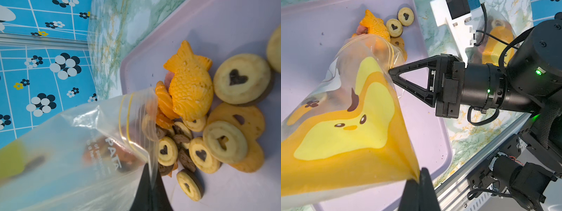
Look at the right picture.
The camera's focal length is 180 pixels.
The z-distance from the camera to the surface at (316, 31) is 10 inches.
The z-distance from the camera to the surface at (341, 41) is 11 inches.
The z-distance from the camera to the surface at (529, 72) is 7 inches.
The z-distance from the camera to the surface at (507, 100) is 9 inches.
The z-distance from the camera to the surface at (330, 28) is 10 inches.
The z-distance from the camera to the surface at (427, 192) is 3 inches.
